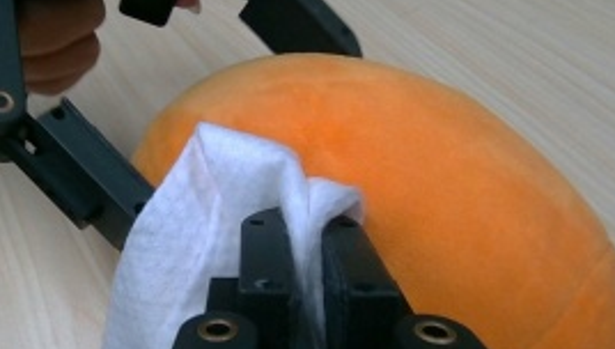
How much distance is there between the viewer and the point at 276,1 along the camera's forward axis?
161mm

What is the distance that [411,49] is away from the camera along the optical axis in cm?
31.9

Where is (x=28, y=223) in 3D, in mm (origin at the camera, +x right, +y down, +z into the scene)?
(-129, 22, 216)

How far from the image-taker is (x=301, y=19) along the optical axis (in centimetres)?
16.1

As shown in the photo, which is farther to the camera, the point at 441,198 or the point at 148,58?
the point at 148,58

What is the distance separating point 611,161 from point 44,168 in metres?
0.259

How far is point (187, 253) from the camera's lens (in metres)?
0.093

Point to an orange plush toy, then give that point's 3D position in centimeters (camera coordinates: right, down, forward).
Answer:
(453,200), at (2.9, 0.6, 10.6)

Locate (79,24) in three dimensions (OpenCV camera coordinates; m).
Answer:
(-0.079, -0.052, 0.167)

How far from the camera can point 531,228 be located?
0.361 ft

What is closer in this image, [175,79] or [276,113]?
[276,113]

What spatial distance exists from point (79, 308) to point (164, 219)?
0.129m

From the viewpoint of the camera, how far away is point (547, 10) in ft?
1.161

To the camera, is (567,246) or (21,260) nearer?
(567,246)

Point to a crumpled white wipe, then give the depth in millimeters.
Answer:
(184, 239), 92 millimeters

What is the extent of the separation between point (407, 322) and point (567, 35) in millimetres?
319

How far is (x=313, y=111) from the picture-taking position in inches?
4.34

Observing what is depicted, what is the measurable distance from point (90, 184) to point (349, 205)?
0.197ft

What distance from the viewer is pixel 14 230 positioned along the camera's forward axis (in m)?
0.213
